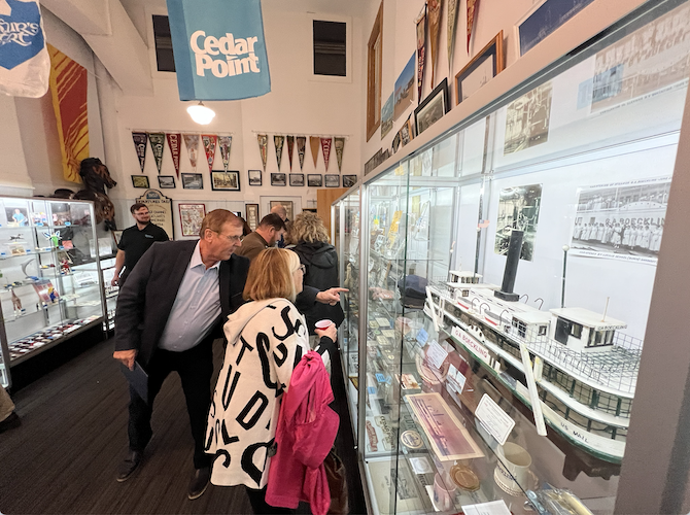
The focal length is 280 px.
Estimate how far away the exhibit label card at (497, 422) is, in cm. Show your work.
Endpoints: (478, 403), (509, 435)
Real size ~ 11.6 cm
Size in the image = sqrt((509 - 478)**2 + (435 - 403)**2) = 45 px
Distance from the camera = focal length * real size / size in the image = 280 * 11.6 / 45 = 72.2 cm
